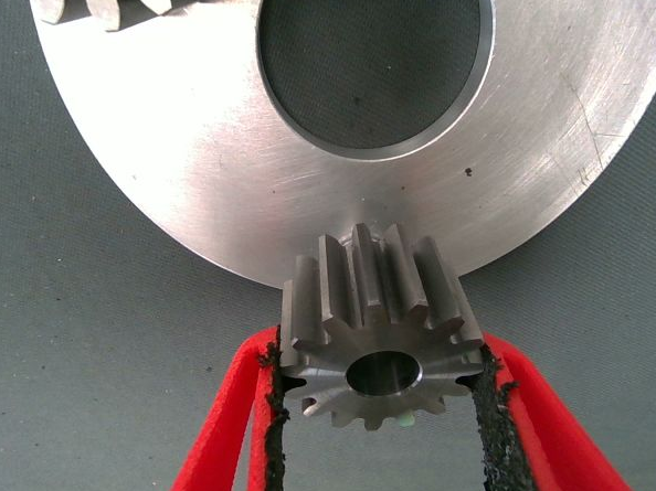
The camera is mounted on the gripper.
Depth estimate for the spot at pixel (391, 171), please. 10.7 cm from the camera.
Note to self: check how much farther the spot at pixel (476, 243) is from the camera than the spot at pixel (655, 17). 2.9 cm, approximately.
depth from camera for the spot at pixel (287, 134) The camera is 10.2 cm from the spot at pixel (287, 134).
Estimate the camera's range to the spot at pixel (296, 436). 17.4 cm from the camera.
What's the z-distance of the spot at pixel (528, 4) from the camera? Approximately 8.8 cm.
